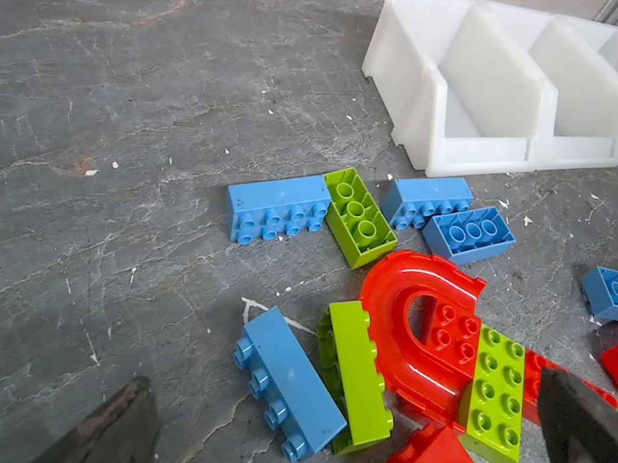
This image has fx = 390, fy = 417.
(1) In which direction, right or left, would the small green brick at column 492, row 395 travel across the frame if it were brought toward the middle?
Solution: Left
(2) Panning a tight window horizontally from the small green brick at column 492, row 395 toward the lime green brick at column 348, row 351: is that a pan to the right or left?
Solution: Left
